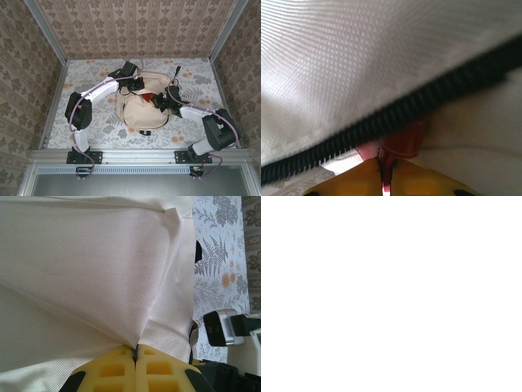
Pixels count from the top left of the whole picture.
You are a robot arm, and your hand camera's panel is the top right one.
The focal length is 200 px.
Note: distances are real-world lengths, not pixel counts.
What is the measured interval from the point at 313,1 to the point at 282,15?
0.018 meters

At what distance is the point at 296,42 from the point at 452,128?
0.218ft

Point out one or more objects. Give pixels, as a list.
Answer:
- black zipper (421,101)

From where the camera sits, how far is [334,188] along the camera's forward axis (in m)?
0.067

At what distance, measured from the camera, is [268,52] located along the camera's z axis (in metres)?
0.083

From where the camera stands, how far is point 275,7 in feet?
0.261

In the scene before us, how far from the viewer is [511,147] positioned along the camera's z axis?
0.059 metres

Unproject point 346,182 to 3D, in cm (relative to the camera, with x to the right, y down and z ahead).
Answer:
(-1.6, 3.0, 7.1)

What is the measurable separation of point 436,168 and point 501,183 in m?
0.022

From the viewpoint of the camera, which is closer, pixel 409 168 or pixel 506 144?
pixel 506 144

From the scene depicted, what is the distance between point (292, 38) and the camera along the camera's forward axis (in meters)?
0.077

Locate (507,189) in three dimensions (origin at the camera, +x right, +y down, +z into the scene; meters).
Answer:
(0.040, 0.031, 0.069)

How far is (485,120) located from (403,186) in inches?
1.37

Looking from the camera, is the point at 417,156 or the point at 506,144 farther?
the point at 417,156

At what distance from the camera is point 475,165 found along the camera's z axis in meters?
0.069

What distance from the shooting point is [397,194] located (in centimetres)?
6.3

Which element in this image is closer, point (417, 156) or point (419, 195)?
point (419, 195)

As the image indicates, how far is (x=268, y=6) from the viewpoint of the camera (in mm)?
81
